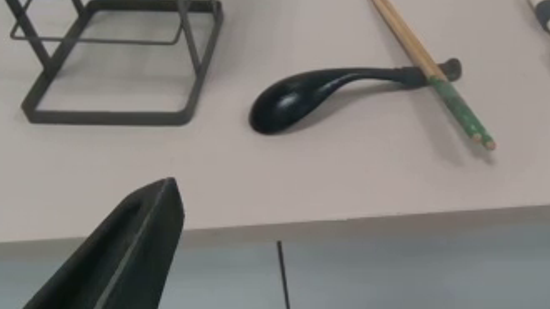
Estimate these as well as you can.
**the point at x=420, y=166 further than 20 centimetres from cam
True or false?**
true

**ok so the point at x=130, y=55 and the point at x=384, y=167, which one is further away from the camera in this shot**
the point at x=130, y=55

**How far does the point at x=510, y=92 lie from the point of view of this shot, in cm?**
40.8 centimetres

